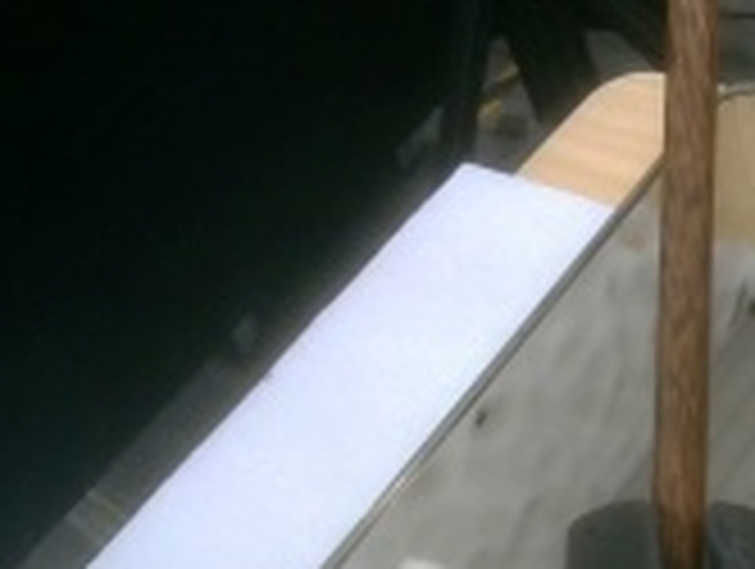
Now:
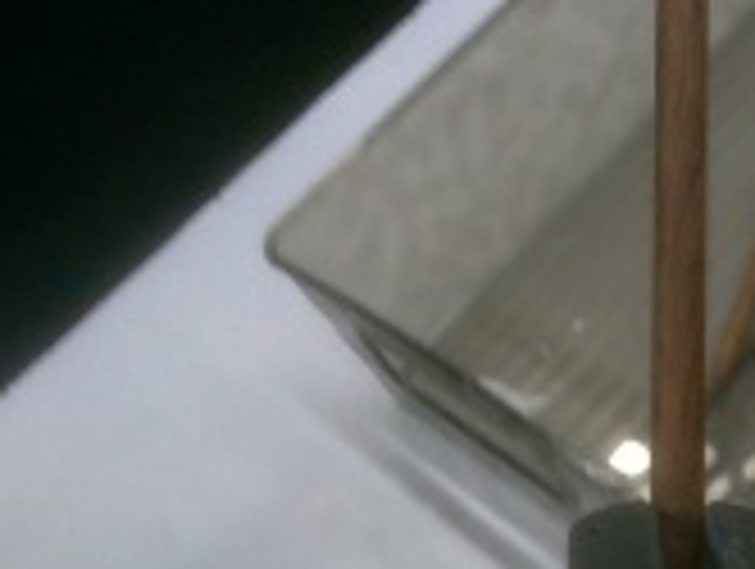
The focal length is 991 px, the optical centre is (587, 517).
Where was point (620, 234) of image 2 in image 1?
out of view
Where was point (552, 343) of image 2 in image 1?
out of view
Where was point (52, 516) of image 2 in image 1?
out of view
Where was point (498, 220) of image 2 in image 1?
out of view
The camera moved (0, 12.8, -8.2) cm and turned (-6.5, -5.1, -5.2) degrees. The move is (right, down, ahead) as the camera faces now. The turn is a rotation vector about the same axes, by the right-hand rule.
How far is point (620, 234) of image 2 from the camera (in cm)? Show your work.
Same point in image 1: out of view, so can't triangulate
Depth by eye ≈ 34.7 cm
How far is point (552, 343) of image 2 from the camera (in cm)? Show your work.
Same point in image 1: out of view, so can't triangulate
Depth by eye ≈ 33.4 cm
